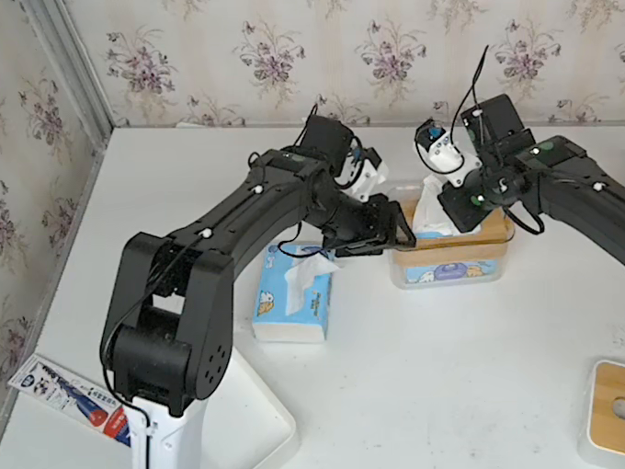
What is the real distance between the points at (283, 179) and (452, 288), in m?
0.392
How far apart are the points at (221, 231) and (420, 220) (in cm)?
42.9
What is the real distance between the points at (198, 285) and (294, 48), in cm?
69.1
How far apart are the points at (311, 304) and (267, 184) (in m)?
0.292
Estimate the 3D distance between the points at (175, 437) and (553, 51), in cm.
87.1
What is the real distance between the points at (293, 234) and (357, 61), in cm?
50.1
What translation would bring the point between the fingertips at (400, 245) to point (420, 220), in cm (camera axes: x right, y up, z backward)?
3.0, 3.5, -2.9
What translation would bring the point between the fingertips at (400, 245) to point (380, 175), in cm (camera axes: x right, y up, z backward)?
-2.8, 10.1, 2.1
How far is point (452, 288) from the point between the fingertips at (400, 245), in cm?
11.2
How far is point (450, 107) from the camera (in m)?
1.247
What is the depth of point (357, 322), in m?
0.972
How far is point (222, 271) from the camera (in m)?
0.546
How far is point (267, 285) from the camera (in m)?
0.947
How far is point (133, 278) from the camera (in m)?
0.556
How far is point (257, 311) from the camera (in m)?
0.922
